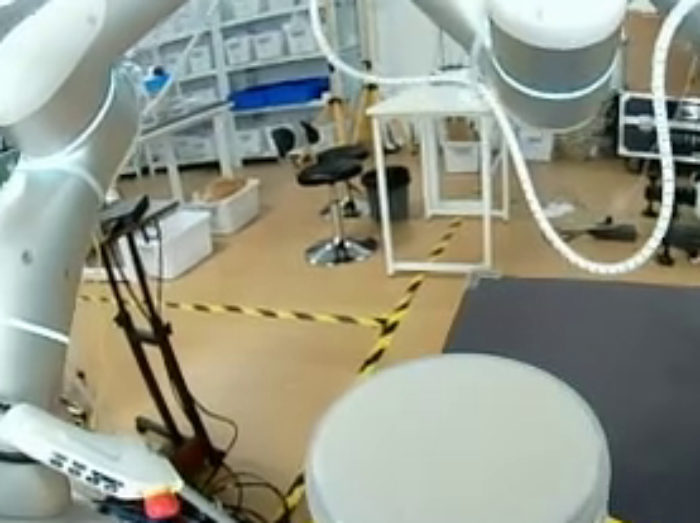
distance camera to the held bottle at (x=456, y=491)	7 cm.
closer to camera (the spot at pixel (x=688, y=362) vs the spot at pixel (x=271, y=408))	The spot at pixel (x=688, y=362).
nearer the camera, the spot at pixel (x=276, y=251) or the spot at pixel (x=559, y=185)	The spot at pixel (x=276, y=251).
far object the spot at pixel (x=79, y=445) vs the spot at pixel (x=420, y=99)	The spot at pixel (x=420, y=99).
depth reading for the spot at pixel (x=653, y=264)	208 cm.
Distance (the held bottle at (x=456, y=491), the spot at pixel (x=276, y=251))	262 cm.
